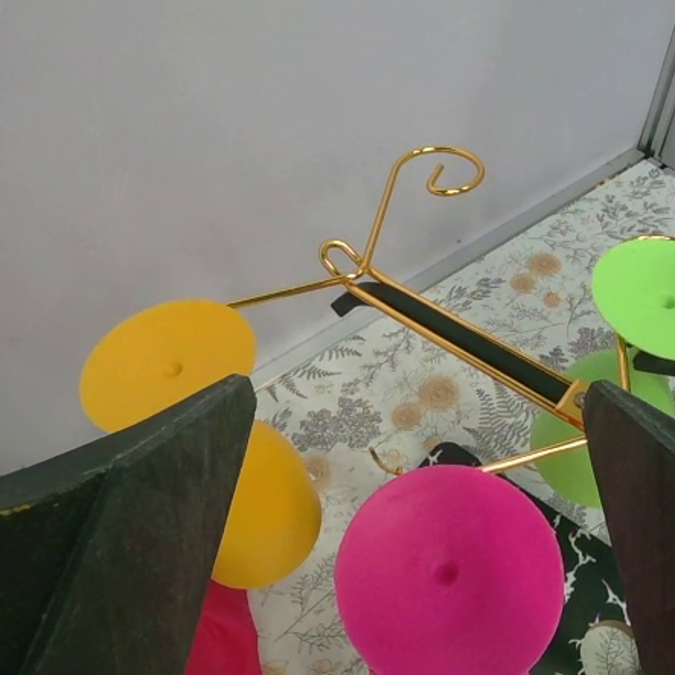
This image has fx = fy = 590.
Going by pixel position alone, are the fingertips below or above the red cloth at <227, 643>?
The fingertips appear above the red cloth at <227, 643> in the image.
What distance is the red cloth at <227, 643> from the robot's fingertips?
About 379 millimeters from the red cloth at <227, 643>.
